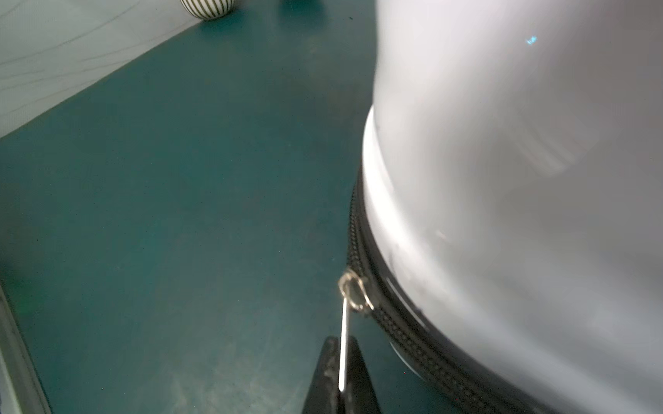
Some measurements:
<question>Find the distance between the point at (161, 101) and the camera. (Unit: cm)</question>
<answer>37.7 cm</answer>
<question>From where this photo was taken, how far away is the point at (48, 160)? (Unit: cm)</question>
<answer>32.9 cm</answer>
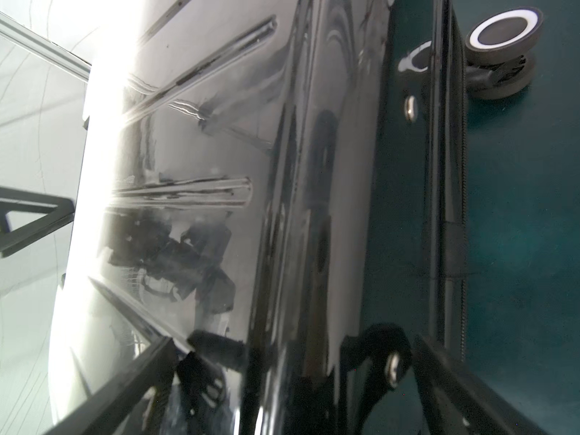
<question>Find the distance between the point at (163, 120) and the camera. (Unit: cm)</question>
<answer>14.2 cm</answer>
<question>From where this photo was taken, how far away is the point at (300, 44)? (Unit: cm)</question>
<answer>8.6 cm</answer>
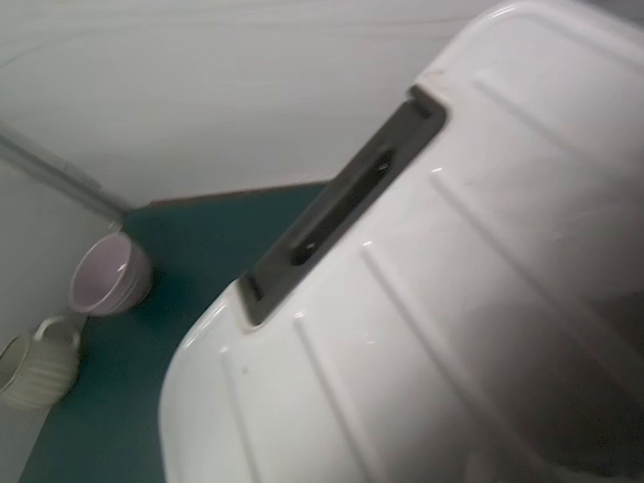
<question>Find the distance between the point at (28, 419) and the camera. (Unit: cm)</question>
<answer>75.5 cm</answer>
<question>From where this photo was taken, how far away is the point at (83, 355)? (Unit: cm)</question>
<answer>76.9 cm</answer>
